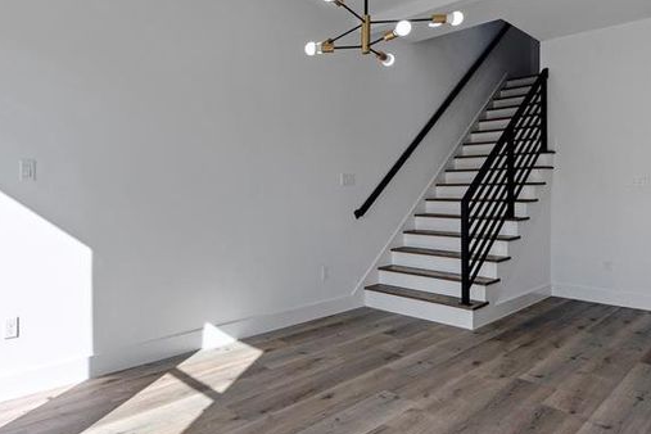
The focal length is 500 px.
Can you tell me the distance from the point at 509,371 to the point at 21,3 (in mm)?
3831

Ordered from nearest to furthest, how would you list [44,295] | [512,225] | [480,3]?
[44,295], [480,3], [512,225]

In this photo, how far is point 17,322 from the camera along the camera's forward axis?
8.74 ft

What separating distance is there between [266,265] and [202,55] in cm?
177

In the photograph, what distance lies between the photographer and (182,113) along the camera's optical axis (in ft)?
11.4

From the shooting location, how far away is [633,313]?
5.31 m

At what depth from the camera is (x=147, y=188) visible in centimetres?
328

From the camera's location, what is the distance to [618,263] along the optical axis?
5671 mm

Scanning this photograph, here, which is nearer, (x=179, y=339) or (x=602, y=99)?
(x=179, y=339)

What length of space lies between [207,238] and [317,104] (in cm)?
171

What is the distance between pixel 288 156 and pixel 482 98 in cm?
393

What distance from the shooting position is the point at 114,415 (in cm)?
260

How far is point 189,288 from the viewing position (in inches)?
142

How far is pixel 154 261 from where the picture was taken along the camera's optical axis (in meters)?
3.36

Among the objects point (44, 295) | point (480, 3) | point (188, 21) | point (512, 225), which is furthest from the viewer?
point (512, 225)

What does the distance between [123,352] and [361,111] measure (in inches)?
127

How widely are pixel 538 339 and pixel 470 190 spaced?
133 centimetres

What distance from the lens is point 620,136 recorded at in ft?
18.4

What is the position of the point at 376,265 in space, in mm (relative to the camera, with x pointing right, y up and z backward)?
(480, -488, -5366)

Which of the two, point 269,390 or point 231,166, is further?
point 231,166

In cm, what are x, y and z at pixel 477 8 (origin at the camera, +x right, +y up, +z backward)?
(134, 192, -472)

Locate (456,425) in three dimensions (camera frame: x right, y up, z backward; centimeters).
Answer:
(64, -106, -277)

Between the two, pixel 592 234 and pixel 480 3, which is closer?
pixel 480 3
